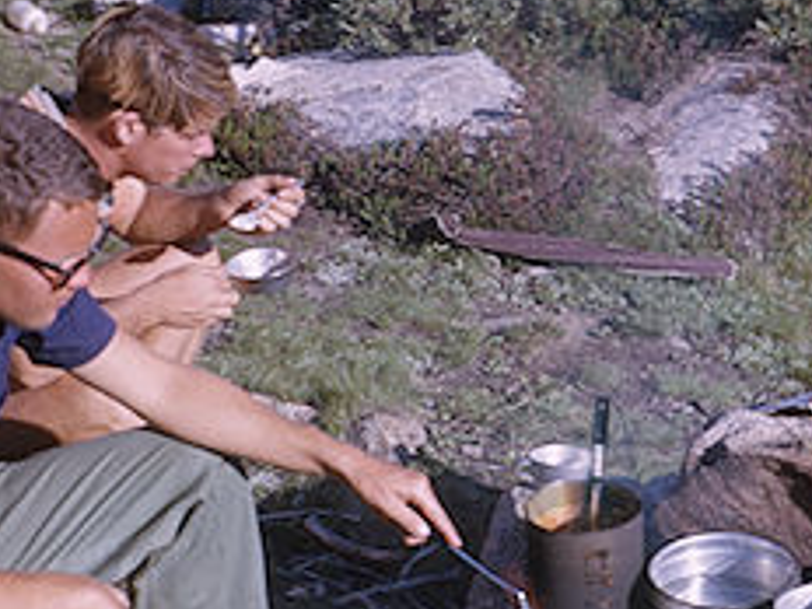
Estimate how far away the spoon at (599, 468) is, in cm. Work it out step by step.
Edges: (603, 396), (595, 524)
Actual size parallel to the image plane: about 35.4 cm
Size in pixels = sqrt((603 - 595)^2 + (524 - 396)^2) = 128 px
Focal length: about 1540 px
Distance from the camera = focal length * actual size / size in pixels = 1540 * 35.4 / 128 = 425.9 cm
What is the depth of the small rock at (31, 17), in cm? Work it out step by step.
Edges: (4, 6), (50, 31)
Actual size parallel to the image plane: about 40.5 cm
Size in pixels = sqrt((50 - 4)^2 + (31 - 6)^2) = 52 px
Distance from the camera = focal length * actual size / size in pixels = 1540 * 40.5 / 52 = 1199.4 cm
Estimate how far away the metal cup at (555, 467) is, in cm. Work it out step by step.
Edges: (521, 468), (590, 457)
Actual size parallel to the image plane: about 21.5 cm
Size in pixels = sqrt((590 - 521)^2 + (468 - 457)^2) = 70 px
Distance from the camera = focal length * actual size / size in pixels = 1540 * 21.5 / 70 = 473.0 cm
